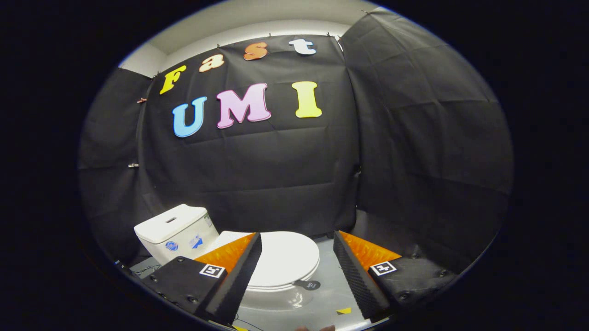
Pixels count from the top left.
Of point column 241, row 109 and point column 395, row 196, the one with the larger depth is point column 241, row 109.
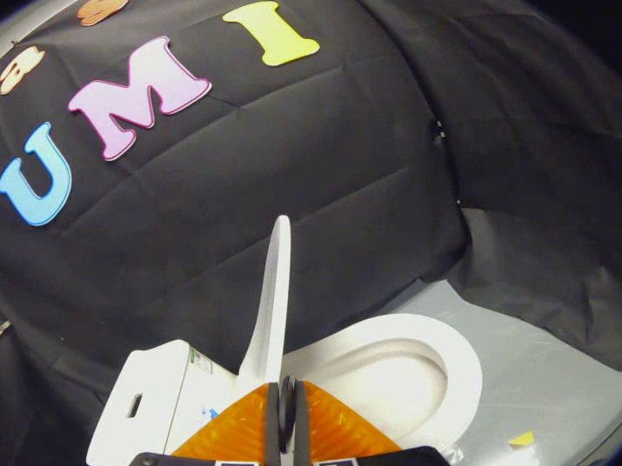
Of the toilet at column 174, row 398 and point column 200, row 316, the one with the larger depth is point column 200, row 316.
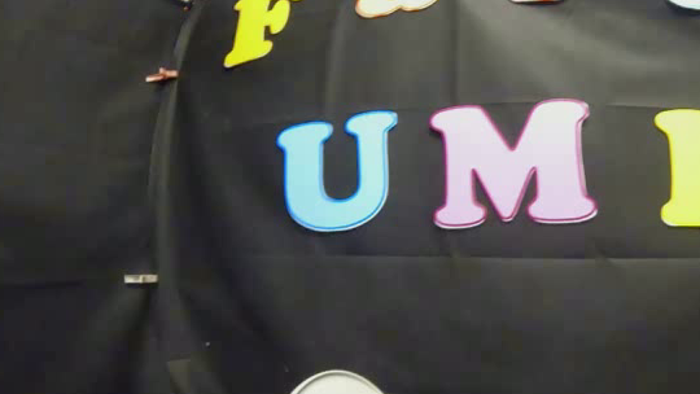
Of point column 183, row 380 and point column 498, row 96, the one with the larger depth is point column 183, row 380.
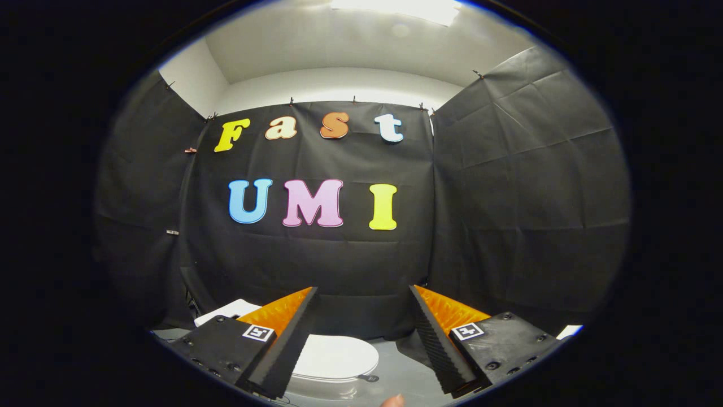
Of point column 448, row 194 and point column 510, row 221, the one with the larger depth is point column 448, row 194.
